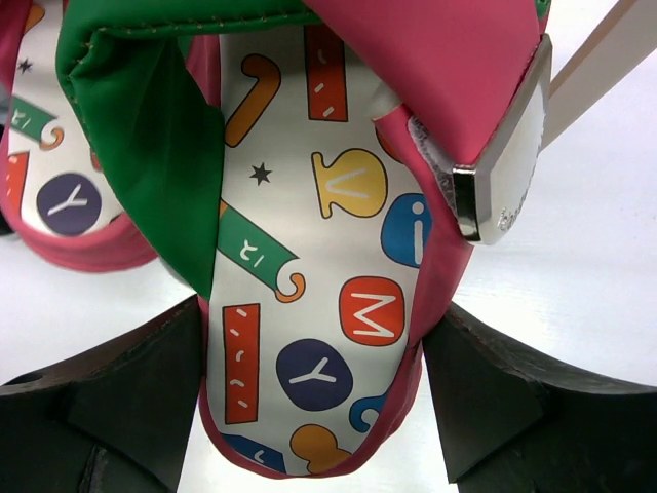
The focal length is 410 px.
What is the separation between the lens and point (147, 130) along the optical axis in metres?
0.090

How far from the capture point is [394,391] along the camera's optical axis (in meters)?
0.124

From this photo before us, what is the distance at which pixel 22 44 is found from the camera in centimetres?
16.9

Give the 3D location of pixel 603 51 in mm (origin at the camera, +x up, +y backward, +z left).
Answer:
(55, -111, -75)

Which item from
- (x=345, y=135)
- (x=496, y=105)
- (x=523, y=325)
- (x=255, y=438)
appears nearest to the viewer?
(x=496, y=105)

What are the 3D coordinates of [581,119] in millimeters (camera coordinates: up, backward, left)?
(128, -397, -249)

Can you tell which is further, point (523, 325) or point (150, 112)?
point (523, 325)

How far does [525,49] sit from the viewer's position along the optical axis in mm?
76

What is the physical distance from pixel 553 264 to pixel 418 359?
0.301 metres

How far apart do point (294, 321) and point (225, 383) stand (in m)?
0.033

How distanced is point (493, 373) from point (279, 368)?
6.5 centimetres

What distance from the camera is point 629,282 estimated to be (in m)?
0.367

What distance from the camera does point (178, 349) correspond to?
110 mm

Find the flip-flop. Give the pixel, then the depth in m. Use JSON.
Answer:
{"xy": [309, 309], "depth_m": 0.117}

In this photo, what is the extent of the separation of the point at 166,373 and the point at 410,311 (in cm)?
6.6

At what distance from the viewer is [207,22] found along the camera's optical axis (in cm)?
6.6

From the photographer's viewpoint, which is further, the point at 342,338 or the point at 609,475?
the point at 342,338

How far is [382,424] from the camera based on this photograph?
5.07 inches

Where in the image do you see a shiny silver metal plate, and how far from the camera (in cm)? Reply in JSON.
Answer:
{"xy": [502, 154], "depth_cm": 7.6}
